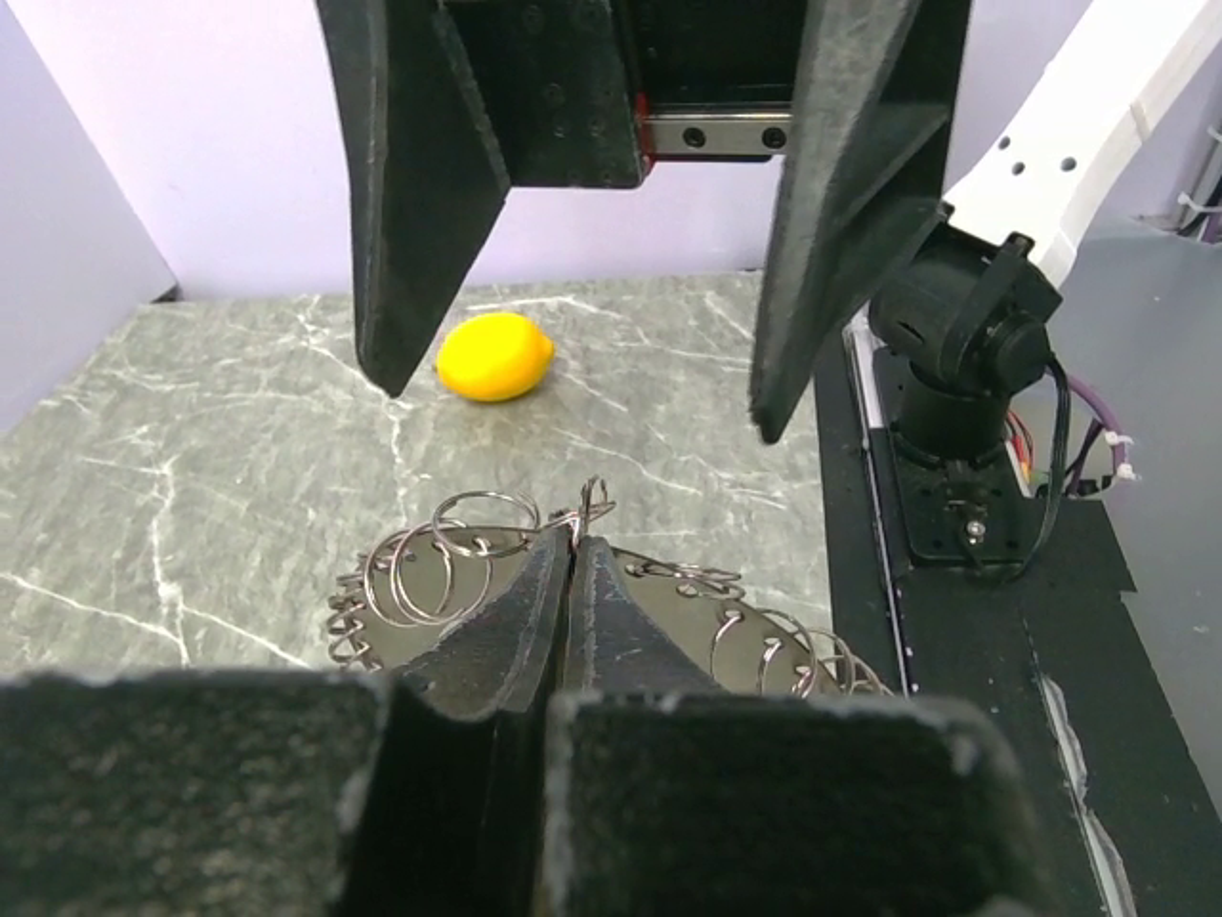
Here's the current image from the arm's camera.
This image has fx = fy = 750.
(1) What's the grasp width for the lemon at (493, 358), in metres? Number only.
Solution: 0.087
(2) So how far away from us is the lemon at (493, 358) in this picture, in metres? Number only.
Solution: 0.560
